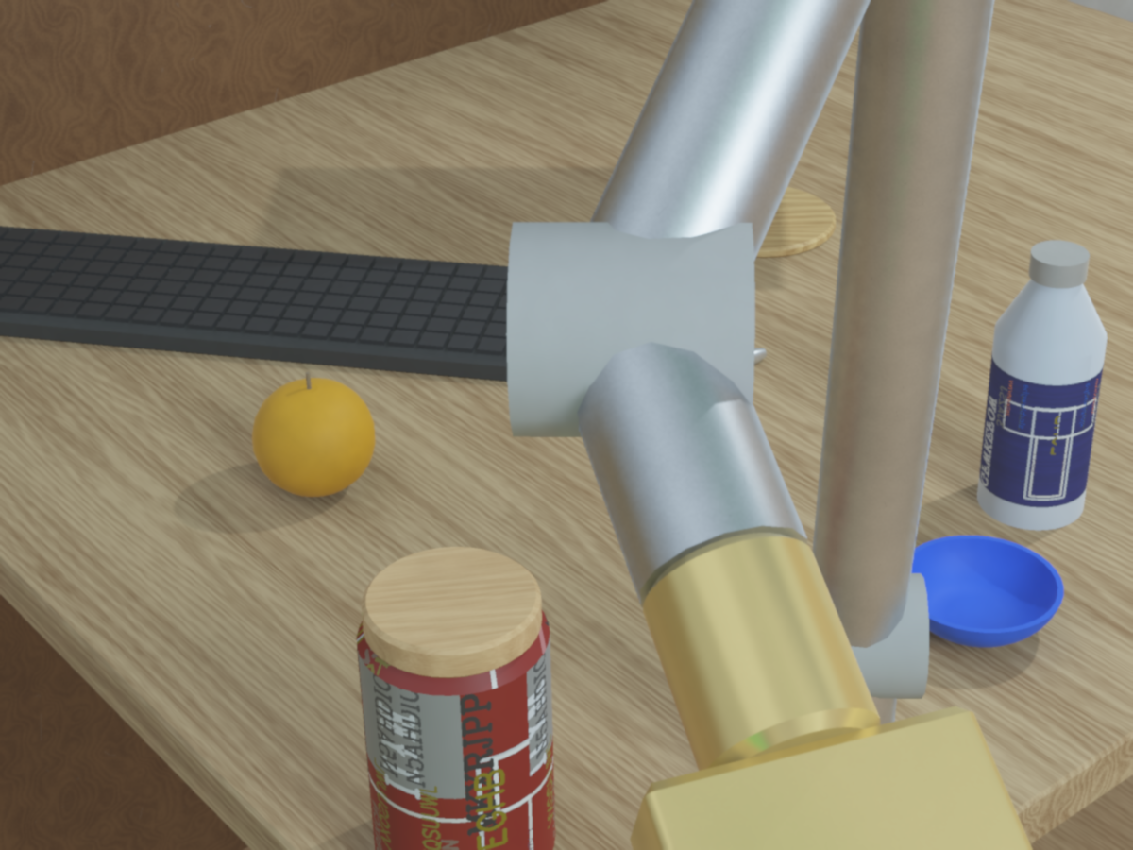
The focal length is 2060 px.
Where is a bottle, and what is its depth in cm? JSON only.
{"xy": [1042, 395], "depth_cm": 108.7}
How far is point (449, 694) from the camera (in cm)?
83.1
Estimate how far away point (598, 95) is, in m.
1.664
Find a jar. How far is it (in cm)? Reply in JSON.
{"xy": [457, 704], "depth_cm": 83.3}
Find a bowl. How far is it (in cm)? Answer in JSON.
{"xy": [987, 589], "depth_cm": 107.8}
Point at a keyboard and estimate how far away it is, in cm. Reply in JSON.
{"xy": [255, 302], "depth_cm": 133.7}
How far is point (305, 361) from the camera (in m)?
1.299
